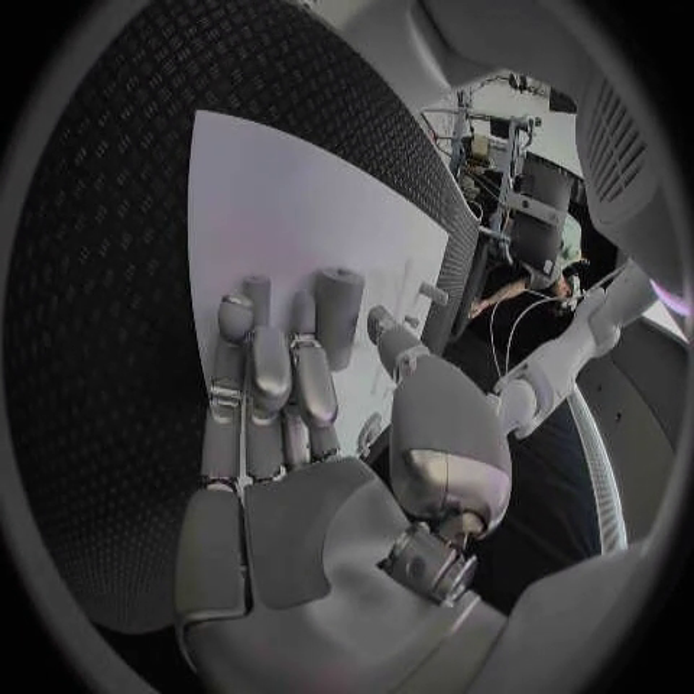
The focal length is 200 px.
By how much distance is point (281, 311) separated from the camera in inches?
5.15

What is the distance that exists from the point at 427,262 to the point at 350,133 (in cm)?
20.8

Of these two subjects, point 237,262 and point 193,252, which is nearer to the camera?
point 193,252

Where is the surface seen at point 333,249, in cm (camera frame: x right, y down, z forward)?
(-0.6, -6.0, 14.3)

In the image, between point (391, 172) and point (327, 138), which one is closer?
point (327, 138)

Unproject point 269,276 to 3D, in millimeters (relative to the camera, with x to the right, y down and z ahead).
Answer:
(-45, -35, 115)

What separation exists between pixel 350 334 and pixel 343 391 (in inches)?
3.90

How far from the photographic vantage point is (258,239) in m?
0.100

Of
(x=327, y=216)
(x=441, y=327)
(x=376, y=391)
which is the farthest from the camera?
(x=441, y=327)

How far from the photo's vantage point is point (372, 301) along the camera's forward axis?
203 mm

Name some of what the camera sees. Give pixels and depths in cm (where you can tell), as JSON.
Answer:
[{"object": "white task board", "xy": [276, 219], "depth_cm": 10.3}, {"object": "black dimpled bench", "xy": [101, 289]}]

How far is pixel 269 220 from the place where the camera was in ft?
0.329

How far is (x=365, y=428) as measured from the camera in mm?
339

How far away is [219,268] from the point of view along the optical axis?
9.0 cm

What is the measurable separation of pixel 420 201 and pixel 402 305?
0.116 meters

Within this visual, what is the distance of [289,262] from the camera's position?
4.79 inches

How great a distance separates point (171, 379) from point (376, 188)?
0.195 metres

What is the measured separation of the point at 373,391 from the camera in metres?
0.306
